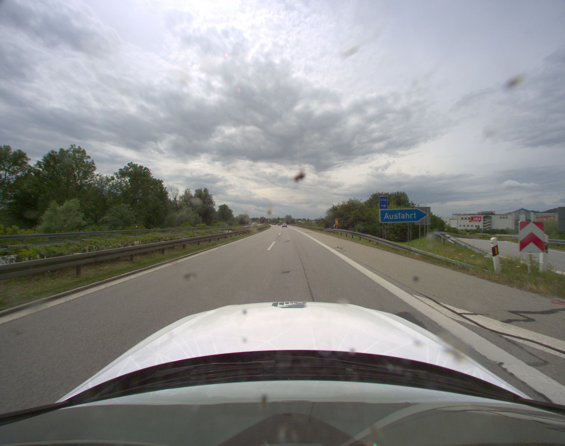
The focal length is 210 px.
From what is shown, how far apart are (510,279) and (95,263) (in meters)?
11.8

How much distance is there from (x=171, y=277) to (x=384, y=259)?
7592mm

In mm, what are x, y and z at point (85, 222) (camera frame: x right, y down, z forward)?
(-26054, 142, 27468)

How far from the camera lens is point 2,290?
4508 millimetres

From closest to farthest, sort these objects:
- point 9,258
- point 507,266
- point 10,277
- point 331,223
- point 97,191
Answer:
point 10,277, point 9,258, point 507,266, point 331,223, point 97,191

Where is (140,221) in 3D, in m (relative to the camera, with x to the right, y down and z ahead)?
(-45.43, -0.15, 65.55)

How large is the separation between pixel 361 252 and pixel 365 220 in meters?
20.4

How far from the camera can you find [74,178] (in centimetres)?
5109

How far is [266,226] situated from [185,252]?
195ft

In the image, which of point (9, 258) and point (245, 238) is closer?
point (9, 258)

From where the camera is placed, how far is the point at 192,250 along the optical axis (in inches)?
476

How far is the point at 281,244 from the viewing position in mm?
16424

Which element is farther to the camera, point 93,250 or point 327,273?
point 93,250

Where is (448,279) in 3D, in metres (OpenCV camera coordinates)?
(4.14, 1.45, 5.39)

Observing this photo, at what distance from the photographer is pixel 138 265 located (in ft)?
25.1

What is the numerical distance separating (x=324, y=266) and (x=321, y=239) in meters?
12.9

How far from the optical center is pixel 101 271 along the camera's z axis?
6.64 metres

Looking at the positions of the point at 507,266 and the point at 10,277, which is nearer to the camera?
the point at 10,277

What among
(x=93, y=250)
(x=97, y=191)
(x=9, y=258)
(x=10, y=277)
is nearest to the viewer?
(x=10, y=277)

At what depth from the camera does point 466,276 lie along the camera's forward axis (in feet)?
18.4

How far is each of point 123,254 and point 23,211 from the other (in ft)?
324

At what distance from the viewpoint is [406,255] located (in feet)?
29.5

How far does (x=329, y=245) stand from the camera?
46.8ft
